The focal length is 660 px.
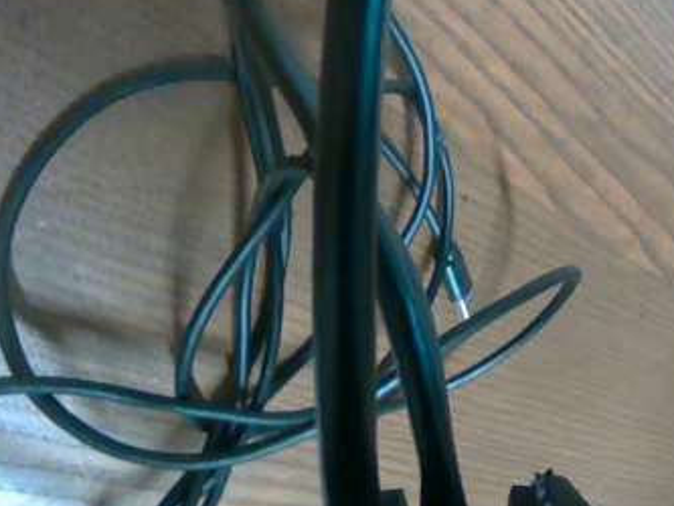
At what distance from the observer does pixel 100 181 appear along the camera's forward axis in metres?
0.21

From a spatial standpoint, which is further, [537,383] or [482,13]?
[537,383]

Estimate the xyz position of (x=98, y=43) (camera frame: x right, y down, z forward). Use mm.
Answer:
(-66, -59, 201)

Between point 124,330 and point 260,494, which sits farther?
point 260,494

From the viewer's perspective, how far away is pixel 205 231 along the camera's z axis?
22.3cm

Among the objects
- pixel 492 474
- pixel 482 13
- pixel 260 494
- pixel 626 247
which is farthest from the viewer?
pixel 626 247

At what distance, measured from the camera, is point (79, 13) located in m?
0.20

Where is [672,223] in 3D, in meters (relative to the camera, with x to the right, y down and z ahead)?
(0.195, -0.018, 0.356)

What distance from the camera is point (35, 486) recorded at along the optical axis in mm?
208

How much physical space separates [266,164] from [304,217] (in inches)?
0.94

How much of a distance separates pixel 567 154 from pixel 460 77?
7.4 centimetres

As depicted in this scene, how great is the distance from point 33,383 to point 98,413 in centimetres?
2.2

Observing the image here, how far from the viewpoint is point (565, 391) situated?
0.33m

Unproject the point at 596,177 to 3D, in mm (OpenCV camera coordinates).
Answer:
(130, -39, 316)

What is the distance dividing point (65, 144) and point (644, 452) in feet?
1.14

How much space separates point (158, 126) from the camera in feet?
0.69

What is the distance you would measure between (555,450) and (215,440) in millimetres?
188

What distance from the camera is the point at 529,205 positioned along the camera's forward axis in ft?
0.97

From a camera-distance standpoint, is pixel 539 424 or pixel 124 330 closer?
pixel 124 330

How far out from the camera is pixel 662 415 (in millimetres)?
378

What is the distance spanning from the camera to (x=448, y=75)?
263 mm

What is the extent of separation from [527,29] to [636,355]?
0.20m

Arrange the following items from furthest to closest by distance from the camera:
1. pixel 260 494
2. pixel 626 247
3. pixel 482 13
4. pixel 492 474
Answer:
pixel 626 247 → pixel 492 474 → pixel 482 13 → pixel 260 494
